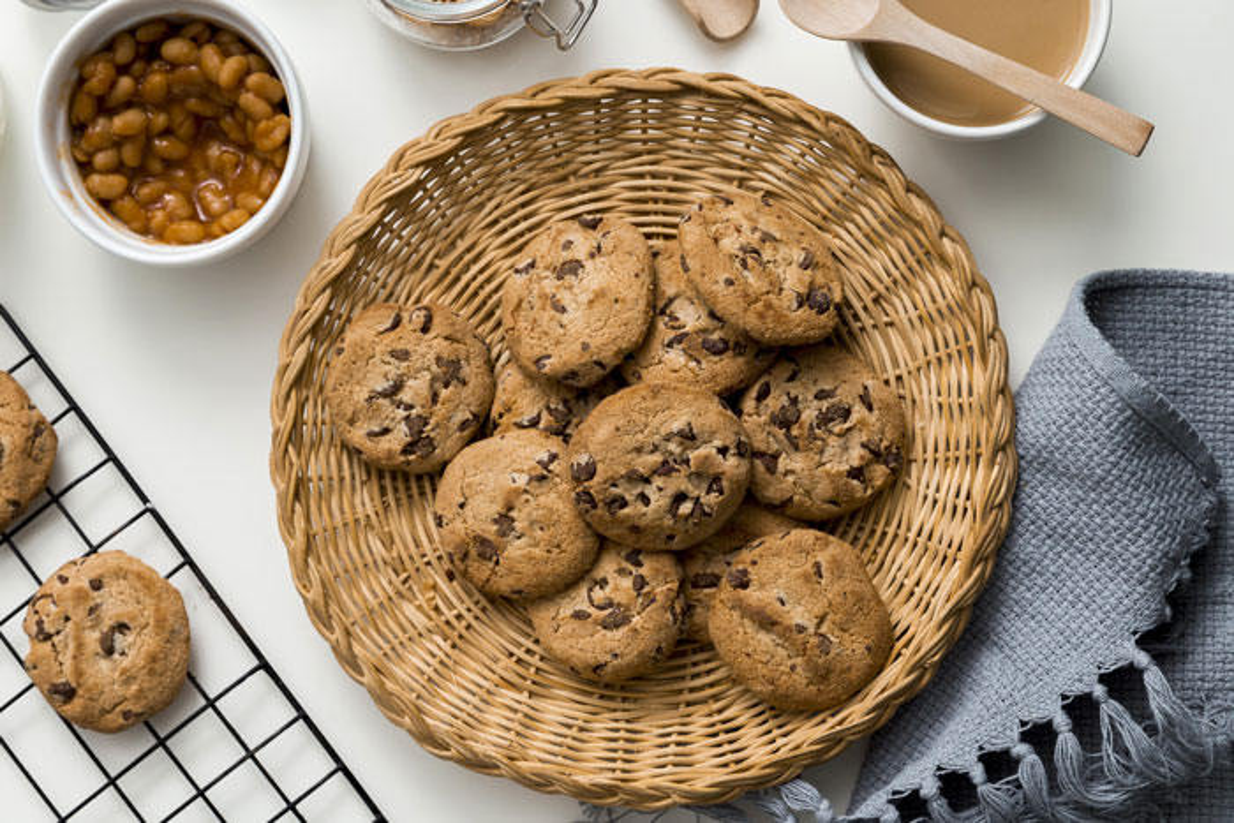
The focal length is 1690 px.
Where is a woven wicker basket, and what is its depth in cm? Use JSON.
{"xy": [468, 265], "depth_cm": 70.5}
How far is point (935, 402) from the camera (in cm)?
68.0
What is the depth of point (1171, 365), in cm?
68.8
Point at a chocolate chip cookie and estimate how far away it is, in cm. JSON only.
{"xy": [801, 621], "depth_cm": 65.4}
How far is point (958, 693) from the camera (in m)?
0.69
